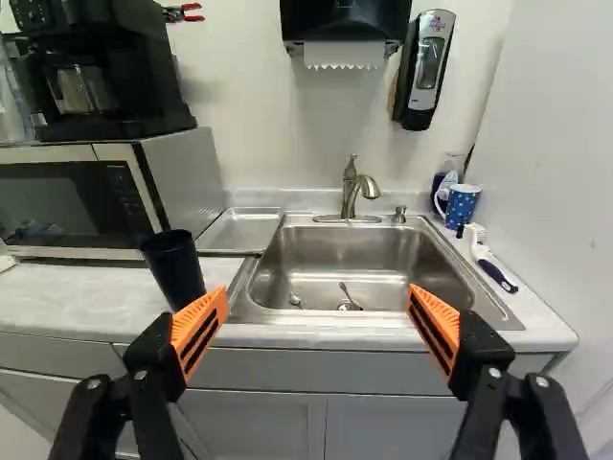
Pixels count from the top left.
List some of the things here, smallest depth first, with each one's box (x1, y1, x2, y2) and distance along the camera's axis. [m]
1. black cup: [140, 230, 206, 311], 0.406 m
2. black coffee maker: [5, 0, 196, 142], 0.504 m
3. black paper towel dispenser: [280, 0, 412, 59], 0.508 m
4. silver microwave: [0, 127, 225, 260], 0.520 m
5. dish brush: [465, 222, 519, 294], 0.639 m
6. blue polka dot mug: [444, 184, 482, 231], 0.726 m
7. silver faucet: [313, 154, 381, 223], 0.726 m
8. metal spoon: [289, 291, 304, 310], 0.787 m
9. dish soap bottle: [430, 152, 465, 215], 0.791 m
10. metal tray: [195, 208, 283, 255], 0.797 m
11. stainless steel sink: [242, 215, 524, 330], 0.888 m

